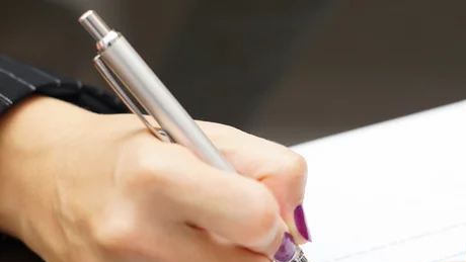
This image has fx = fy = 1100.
i need the depth for the surface at <435, 133>
A) 0.277 m
B) 0.156 m
C) 0.492 m
Answer: C
i need the depth for the silver ballpoint pen at <173, 122>
A) 0.373 m
B) 0.783 m
Answer: A
i need the depth for the pen barrel at <160, 101>
A) 0.633 m
B) 0.369 m
C) 1.086 m
D) 0.215 m
Answer: B
i need the depth for the pen clip at <127, 98>
A) 0.263 m
B) 0.378 m
Answer: B
